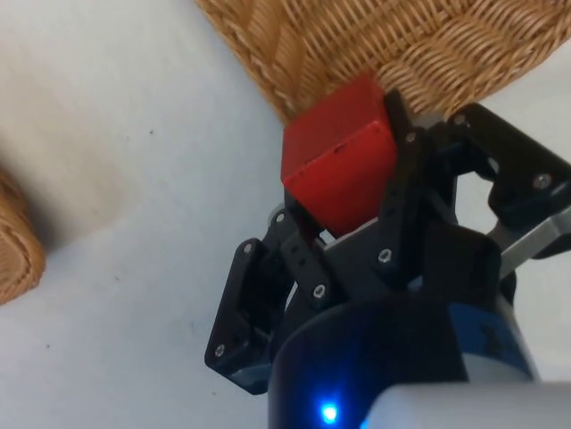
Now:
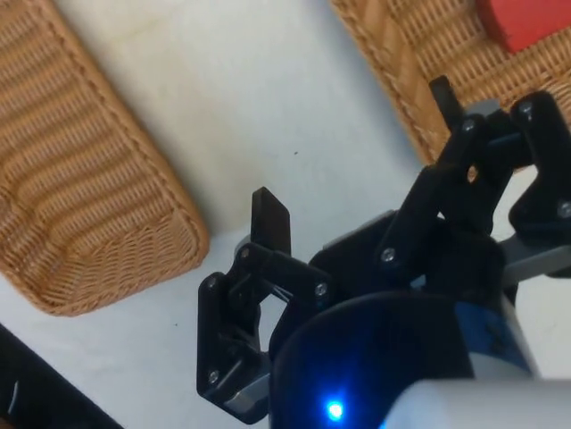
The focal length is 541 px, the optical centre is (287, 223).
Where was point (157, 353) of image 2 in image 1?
[33, 378]
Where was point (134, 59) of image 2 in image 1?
out of view
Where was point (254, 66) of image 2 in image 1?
[73, 25]
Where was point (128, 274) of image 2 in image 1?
out of view
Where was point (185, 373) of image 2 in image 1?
[71, 396]
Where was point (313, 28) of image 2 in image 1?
out of view
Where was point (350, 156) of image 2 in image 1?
[218, 134]
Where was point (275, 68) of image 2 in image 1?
[100, 25]
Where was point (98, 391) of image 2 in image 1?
out of view
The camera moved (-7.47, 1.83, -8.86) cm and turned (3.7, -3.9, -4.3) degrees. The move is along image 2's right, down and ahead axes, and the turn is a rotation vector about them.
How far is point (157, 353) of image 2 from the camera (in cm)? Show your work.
Match in image 1: (33, 378)
Lens distortion: small
With the camera's turn undone = (33, 378) rotated by (-3.7, 3.9, 4.3) degrees = (60, 393)
Disparity in x = 60 − 157 = -97 px
Pixels from centre = 60 − 287 = -227 px
Depth = (focal length × move right − pixels from centre × move ahead) ÷ disparity = (541 × (-7.47) − (-227) × (-8.86)) ÷ (-97) = (-4041.27 − 2011.22) ÷ (-97) = -6052.49 ÷ (-97) = 62.4 cm
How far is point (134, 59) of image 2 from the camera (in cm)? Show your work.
Match in image 1: out of view, so can't triangulate
Estimated depth ≈ 45.1 cm
